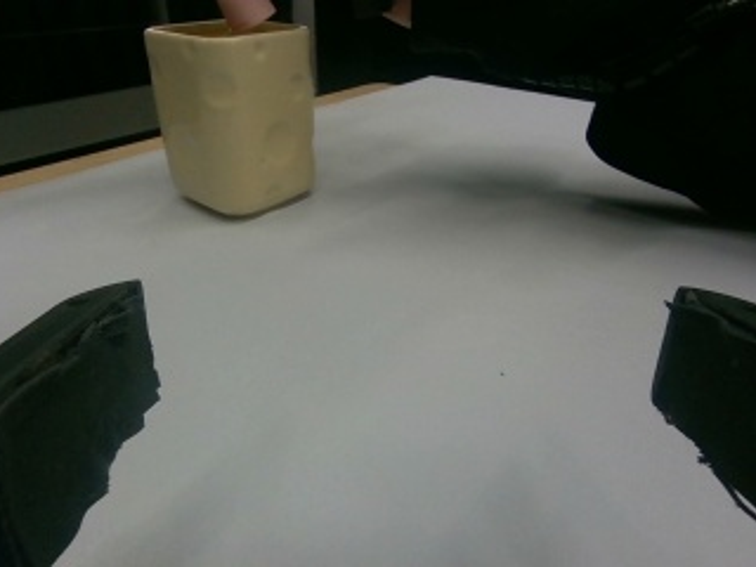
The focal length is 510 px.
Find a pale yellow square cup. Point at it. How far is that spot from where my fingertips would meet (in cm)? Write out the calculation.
Where the fingertips would meet: at (398, 317), depth ≈ 11.4 cm
Pale yellow square cup: at (230, 76), depth ≈ 29.3 cm
Ahead = object depth - fingertip depth = 29.3 - 11.4 = 17.9 cm
Right of the fingertips ≈ -8.1 cm
Down from the fingertips ≈ -12.6 cm
Distance = √(ahead² + right² + down²) = √(17.9² + (-8.1)² + (-12.6)²) = 23.3 cm
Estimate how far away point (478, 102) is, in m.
0.617
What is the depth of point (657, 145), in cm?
32.4
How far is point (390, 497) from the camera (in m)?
0.170
